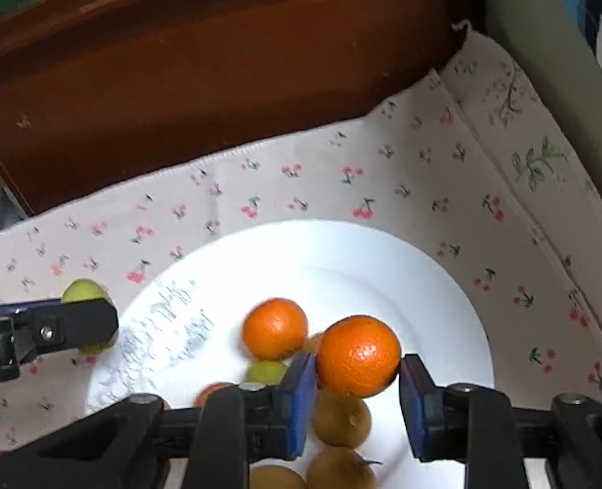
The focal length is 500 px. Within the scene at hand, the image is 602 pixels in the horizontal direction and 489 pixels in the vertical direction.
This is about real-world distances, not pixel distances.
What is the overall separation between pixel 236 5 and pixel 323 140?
117 millimetres

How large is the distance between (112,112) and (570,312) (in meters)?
0.365

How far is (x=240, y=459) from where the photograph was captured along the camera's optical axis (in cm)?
7.1

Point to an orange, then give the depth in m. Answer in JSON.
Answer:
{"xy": [358, 354], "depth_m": 0.138}

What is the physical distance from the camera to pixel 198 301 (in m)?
0.283

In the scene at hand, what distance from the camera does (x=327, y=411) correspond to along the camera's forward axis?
20.0 centimetres

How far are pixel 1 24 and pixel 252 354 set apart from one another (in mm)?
312

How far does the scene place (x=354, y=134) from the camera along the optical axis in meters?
0.357

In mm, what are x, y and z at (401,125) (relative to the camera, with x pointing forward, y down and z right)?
(345, -85, 70)

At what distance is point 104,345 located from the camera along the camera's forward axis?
177 mm

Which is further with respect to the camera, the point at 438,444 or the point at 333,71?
the point at 333,71

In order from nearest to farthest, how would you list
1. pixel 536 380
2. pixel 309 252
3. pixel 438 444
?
pixel 438 444
pixel 536 380
pixel 309 252

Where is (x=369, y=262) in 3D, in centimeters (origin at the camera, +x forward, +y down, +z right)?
(27.1, 1.0, 3.7)

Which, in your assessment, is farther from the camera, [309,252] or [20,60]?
[20,60]

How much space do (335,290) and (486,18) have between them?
222 millimetres

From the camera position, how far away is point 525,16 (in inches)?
9.42

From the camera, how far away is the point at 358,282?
0.268 metres

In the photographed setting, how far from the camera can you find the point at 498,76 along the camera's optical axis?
0.885ft
